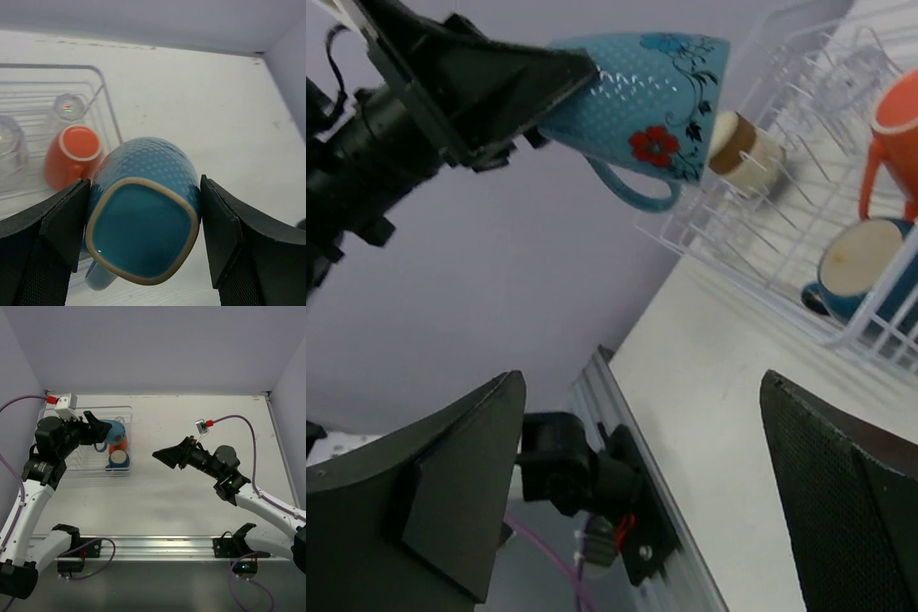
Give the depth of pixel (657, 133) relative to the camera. ~26.5 centimetres
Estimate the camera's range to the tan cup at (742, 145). ~55.2 centimetres
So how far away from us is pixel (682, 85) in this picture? ~25.6 centimetres
